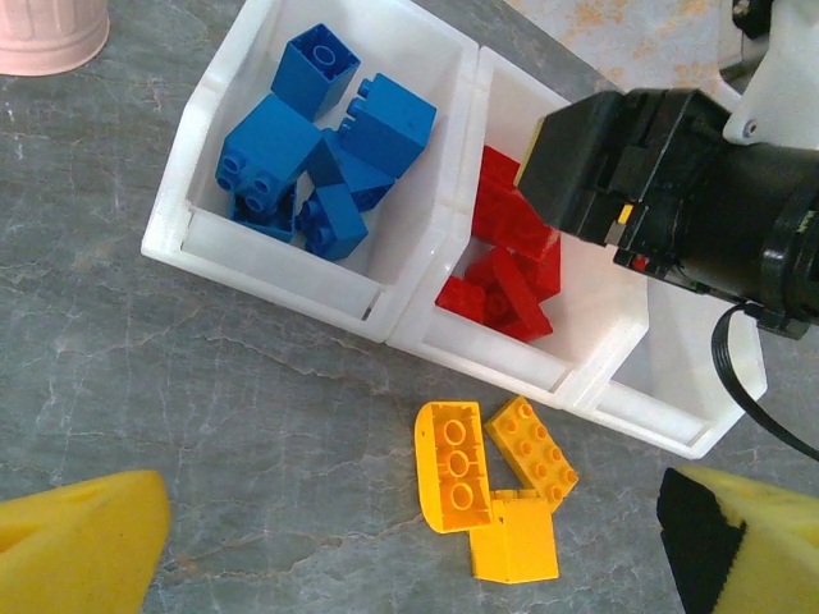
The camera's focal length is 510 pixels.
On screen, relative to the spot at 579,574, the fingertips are higher.
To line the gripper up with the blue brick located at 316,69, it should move 5.3 cm left and 7.0 cm up.
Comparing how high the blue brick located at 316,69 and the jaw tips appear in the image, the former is higher.
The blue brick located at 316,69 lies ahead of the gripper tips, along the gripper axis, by 23.6 cm.
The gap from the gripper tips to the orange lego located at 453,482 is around 17.6 cm.
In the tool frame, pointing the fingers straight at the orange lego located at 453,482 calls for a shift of 2.3 cm right and 12.2 cm down.
